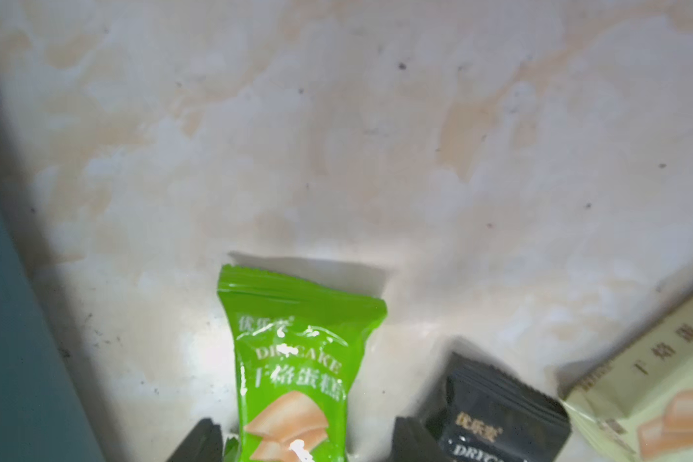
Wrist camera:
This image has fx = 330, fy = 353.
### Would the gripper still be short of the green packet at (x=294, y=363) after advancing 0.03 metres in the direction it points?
No.

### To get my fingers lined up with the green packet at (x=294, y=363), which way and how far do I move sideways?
0.4 inches to the left.

